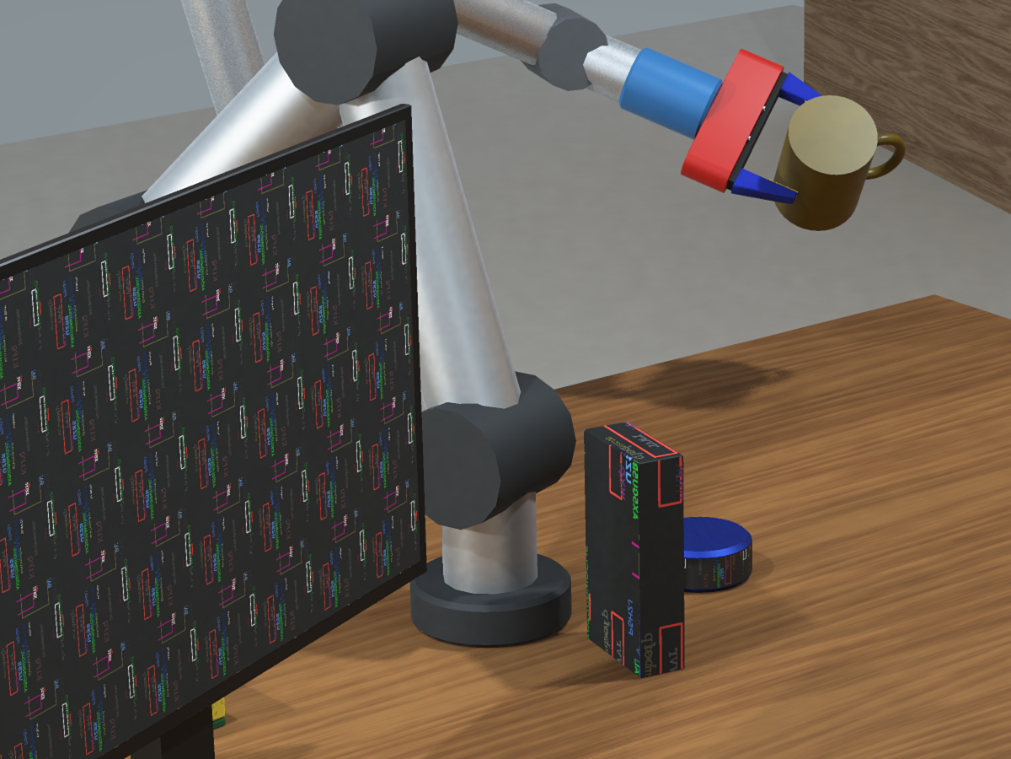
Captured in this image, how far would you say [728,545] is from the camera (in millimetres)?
2495

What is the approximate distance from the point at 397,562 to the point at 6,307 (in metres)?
0.48

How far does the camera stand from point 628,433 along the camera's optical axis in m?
2.35

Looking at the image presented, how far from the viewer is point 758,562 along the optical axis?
2.55 metres

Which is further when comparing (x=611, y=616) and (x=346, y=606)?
(x=611, y=616)

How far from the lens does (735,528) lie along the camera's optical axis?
252.9 cm

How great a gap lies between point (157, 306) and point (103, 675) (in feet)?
0.74

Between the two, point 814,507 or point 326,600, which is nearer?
point 326,600

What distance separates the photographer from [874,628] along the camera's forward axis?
2.42 m

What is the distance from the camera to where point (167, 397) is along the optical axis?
1.92 metres

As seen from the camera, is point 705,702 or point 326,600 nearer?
point 326,600

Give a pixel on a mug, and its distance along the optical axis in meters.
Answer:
(830, 161), 2.786 meters

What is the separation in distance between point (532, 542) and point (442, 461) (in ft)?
0.35

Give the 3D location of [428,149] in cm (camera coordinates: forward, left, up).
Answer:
(234.9, 5.7, 17.1)

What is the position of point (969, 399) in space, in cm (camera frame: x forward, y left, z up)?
(292.8, -43.1, -1.8)

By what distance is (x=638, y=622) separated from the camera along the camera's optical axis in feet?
7.63

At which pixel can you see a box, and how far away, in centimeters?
[634, 548], 231.1 centimeters

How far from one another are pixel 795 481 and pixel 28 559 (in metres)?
1.05

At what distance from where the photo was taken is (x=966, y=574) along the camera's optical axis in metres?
2.52
